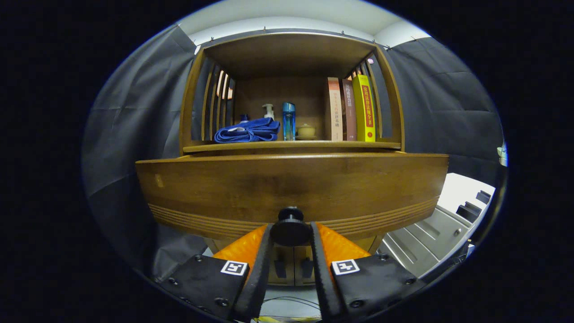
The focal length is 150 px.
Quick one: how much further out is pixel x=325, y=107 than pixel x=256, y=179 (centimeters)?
41.8

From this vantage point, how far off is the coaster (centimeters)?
Not visible

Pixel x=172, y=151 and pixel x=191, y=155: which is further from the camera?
pixel x=172, y=151

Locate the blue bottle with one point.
x=289, y=120

